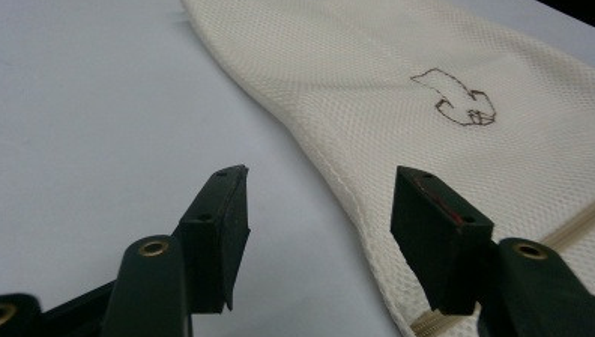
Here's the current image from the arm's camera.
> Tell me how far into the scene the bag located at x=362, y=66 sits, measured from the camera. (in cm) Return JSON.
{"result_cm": 27.6}
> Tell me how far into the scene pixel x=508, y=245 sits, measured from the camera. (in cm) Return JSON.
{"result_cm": 6.9}
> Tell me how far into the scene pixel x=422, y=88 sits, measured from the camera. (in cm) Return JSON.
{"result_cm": 26.4}
